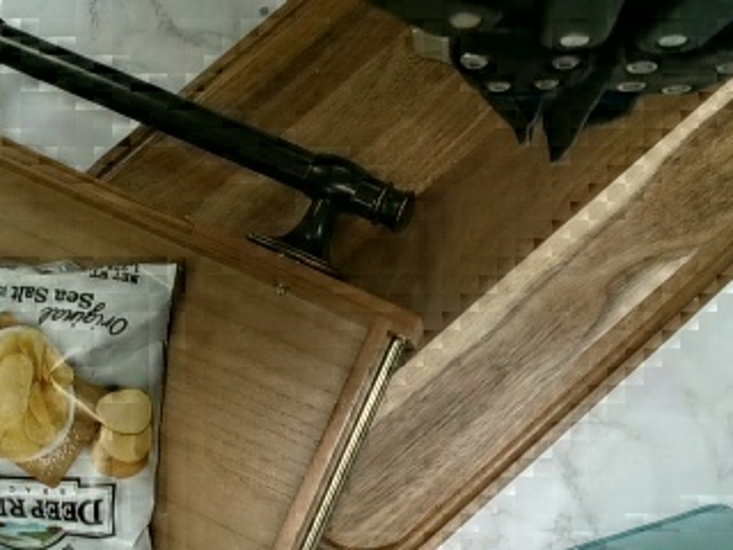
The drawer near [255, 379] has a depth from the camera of 16.2 inches.
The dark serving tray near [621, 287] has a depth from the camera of 16.4 inches.
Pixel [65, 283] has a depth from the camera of 15.0 inches.
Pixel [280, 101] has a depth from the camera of 17.8 inches.
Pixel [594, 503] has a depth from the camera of 16.2 inches.
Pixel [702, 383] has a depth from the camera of 16.3 inches.
